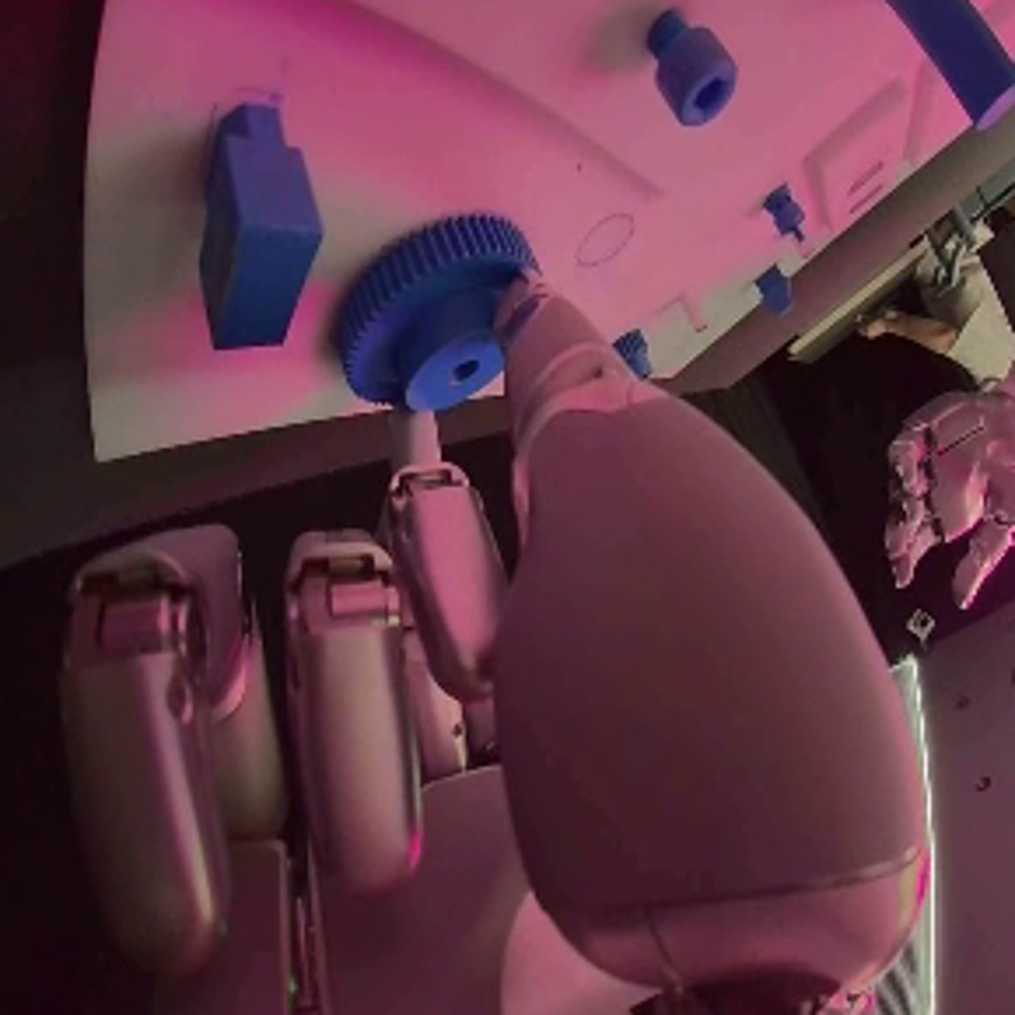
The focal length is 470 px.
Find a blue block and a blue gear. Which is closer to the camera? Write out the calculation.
Blue block: at (260, 225), depth ≈ 5.4 cm
Blue gear: at (439, 316), depth ≈ 11.7 cm
Comparison: 5.4 < 11.7
Closer: blue block
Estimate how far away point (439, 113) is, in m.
0.08
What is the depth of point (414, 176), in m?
0.10
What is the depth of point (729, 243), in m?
0.21
